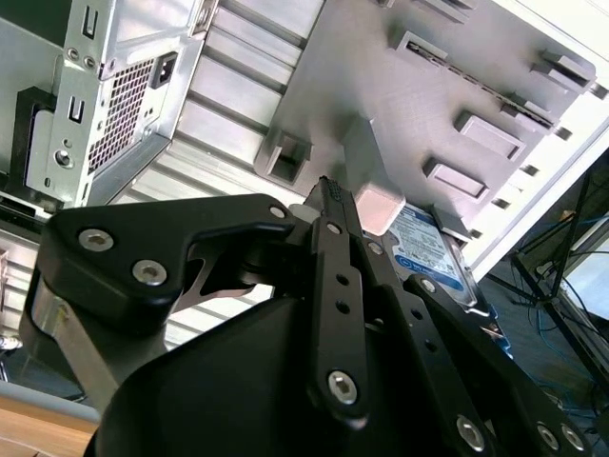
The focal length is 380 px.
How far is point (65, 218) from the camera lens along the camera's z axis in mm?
75

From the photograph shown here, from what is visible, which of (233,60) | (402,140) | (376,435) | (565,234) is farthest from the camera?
(565,234)

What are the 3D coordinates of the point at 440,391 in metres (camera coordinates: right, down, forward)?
(0.026, 0.031, 0.070)

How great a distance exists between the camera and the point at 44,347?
0.081 metres

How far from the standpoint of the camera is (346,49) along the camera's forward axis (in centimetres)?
29.4

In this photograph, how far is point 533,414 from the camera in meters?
0.079

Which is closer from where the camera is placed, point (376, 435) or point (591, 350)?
point (376, 435)

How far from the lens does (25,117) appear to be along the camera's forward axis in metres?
0.167

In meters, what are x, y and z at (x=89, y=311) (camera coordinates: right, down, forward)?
(-0.041, 0.016, 0.071)

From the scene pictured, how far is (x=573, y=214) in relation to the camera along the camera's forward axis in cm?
111.3

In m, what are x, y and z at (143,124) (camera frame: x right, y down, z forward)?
(-0.124, -0.079, 0.290)

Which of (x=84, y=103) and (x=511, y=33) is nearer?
(x=84, y=103)

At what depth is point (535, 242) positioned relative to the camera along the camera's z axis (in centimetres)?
125.2

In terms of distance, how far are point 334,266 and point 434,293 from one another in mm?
38

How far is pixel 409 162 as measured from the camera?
1.116 ft

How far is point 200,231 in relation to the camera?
90mm

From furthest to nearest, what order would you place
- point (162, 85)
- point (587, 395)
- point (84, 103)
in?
1. point (587, 395)
2. point (162, 85)
3. point (84, 103)

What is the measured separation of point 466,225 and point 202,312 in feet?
1.035

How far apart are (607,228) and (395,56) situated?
1197mm

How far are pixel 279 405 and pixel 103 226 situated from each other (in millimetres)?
51

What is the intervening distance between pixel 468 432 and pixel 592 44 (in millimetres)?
344

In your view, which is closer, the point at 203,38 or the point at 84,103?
the point at 84,103

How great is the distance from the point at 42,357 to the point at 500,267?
4.660ft
